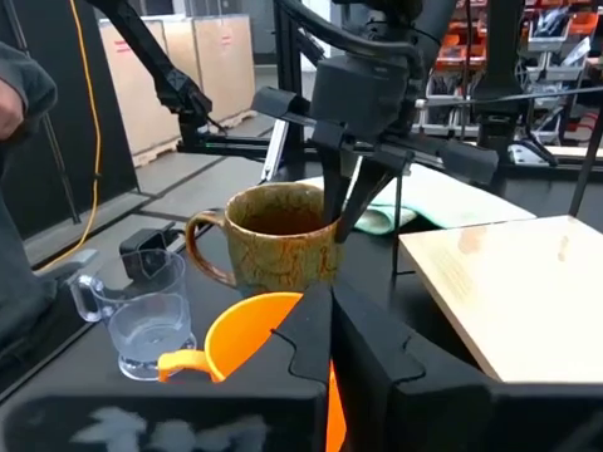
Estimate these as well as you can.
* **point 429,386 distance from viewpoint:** 56 mm.
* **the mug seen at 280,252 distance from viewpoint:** 311 mm.
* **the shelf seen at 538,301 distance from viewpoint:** 321 mm.
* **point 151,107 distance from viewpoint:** 3778 mm.
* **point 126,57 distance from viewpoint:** 3420 mm.
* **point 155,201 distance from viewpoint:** 3247 mm.
